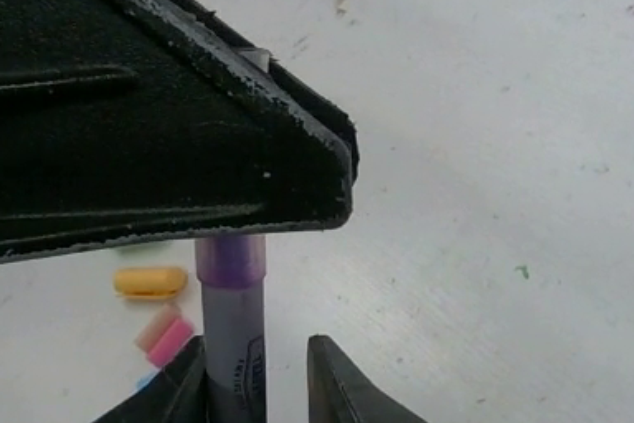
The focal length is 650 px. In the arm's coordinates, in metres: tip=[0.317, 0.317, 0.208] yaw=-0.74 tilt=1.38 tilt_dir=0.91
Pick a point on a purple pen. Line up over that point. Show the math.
Purple pen: pixel (230, 261)
Going straight down, the gripper lands at: (261, 321)
Gap right in the image ≈ 0.012 m, ignoring height (the point only appears left of the landing spot because of the viewpoint)
Gap up in the image ≈ -0.005 m, ignoring height (the point only appears above the landing spot because of the viewpoint)
Image right, in the arm's axes = (cos(yaw), sin(yaw)) = (cos(-0.74), sin(-0.74)) = (0.738, -0.674)
Image up, in the arm's axes = (-sin(yaw), cos(yaw)) = (0.674, 0.738)
Move = gap right × image right + gap up × image up = 0.012 × (0.738, -0.674) + (-0.005) × (0.674, 0.738) = (0.005, -0.012) m
Goal = tip + move = (0.317, 0.317) + (0.005, -0.012) = (0.322, 0.305) m
Distance to move = √(0.005² + (-0.012)²) = 0.013 m
Lined up to begin with (within 0.02 m)? 0.013 < 0.02, so yes
